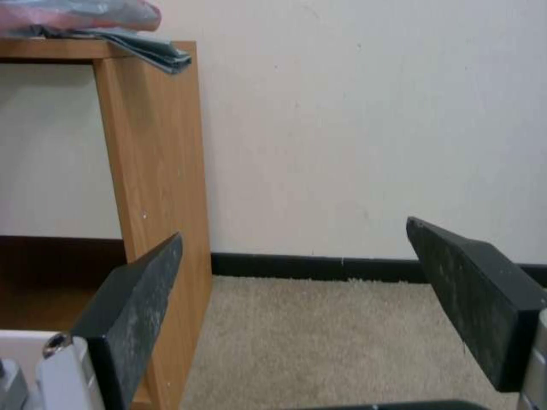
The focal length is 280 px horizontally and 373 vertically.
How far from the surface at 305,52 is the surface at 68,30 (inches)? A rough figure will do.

~18 in.

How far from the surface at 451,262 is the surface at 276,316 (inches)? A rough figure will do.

~25 in.

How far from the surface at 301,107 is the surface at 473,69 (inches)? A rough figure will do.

~16 in.

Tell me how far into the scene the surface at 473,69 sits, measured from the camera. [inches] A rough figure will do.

~25 in.

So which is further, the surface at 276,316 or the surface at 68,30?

The surface at 276,316.

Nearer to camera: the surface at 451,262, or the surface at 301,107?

The surface at 451,262.

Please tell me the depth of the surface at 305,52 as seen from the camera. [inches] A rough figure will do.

~24 in.

